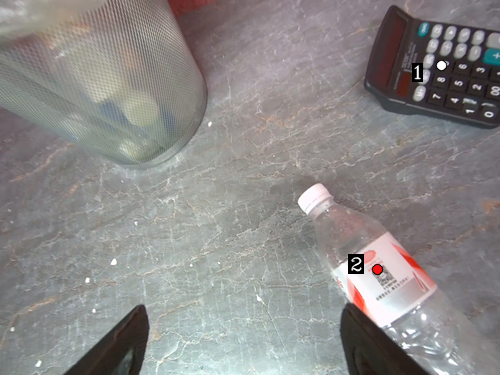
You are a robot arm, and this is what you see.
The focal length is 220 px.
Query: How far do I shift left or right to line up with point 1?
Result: The left/right gap between the gripper fingers and point 1 measures 9.1 inches to the right.
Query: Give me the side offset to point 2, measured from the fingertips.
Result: Seen from the wrist camera, point 2 is offset from the fingertips by 4.3 inches to the right.
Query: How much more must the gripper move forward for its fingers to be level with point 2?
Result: Measured along the approach axis, the fingertips are short of point 2 by 2.7 inches.
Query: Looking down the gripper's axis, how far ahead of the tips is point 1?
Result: Along the gripper's pointing direction, point 1 lies ahead of the fingertips by 8.7 inches.
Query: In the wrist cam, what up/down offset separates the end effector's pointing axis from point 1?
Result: The gripper-frame vertical offset from the gripper line to point 1 comes out to 3.7 inches up.
